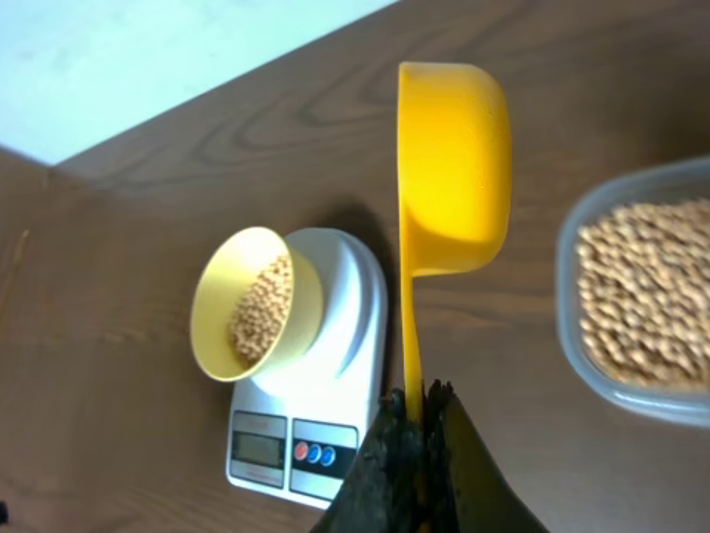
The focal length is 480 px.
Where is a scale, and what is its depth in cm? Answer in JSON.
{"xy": [303, 407], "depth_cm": 38.0}
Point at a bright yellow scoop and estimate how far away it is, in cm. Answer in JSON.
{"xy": [456, 168], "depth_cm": 11.8}
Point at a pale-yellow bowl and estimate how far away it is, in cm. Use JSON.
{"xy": [255, 246], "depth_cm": 38.9}
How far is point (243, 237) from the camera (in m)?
0.385
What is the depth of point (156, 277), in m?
0.601
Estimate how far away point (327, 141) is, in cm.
49.7
